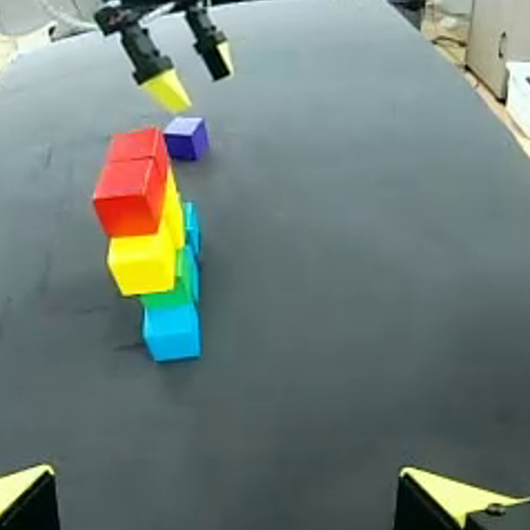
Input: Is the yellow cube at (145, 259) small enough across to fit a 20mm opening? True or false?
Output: false
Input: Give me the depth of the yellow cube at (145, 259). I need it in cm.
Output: Maybe 24.9cm.
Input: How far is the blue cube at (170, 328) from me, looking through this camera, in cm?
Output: 28.8cm.
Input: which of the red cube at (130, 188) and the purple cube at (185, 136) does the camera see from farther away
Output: The purple cube, by depth.
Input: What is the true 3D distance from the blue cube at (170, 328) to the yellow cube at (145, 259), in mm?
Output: It comes to 56mm.
